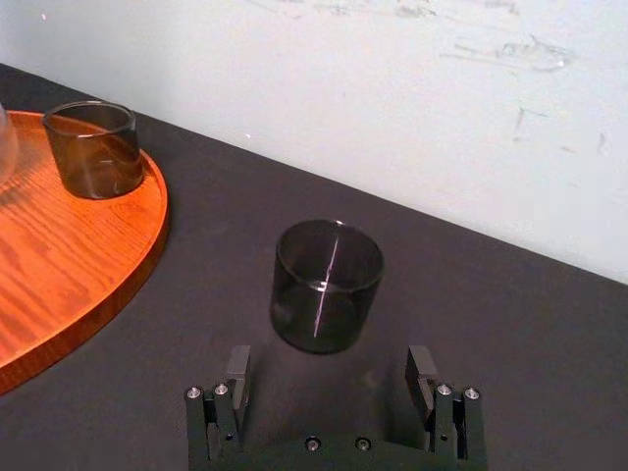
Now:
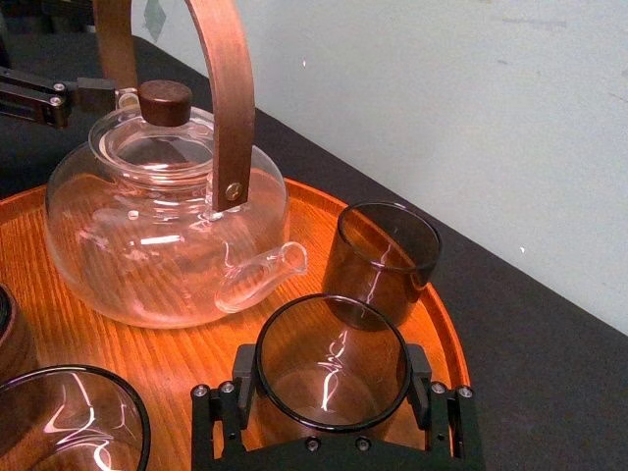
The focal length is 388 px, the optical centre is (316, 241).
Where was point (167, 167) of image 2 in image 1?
out of view
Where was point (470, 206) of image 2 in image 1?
[205, 111]
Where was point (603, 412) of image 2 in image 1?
[282, 215]
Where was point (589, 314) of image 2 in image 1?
[295, 167]
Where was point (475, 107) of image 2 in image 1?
[177, 26]
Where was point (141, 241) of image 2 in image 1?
out of view
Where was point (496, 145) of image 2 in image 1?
[201, 55]
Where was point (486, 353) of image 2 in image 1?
[202, 199]
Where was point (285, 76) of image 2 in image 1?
[30, 29]
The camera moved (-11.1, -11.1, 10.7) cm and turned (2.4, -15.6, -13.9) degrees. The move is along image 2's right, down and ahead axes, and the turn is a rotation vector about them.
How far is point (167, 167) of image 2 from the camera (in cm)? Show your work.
Same point in image 1: out of view, so can't triangulate
Depth ≈ 19.4 cm
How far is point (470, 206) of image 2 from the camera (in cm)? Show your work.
Same point in image 1: (205, 111)
Lens distortion: small
Without the rotation = (205, 111) rotated by (-2.4, 15.6, 13.9) degrees = (344, 123)
Parallax in x = 344 - 470 = -126 px
Pixels from centre = 344 - 316 = 28 px
Depth = (focal length × move right - pixels from centre × move ahead) / parallax = (388 × (-11.1) - 28 × 10.7) / (-126) = (-4306.8 - 299.6) / (-126) = -4606.4 / (-126) = 36.6 cm
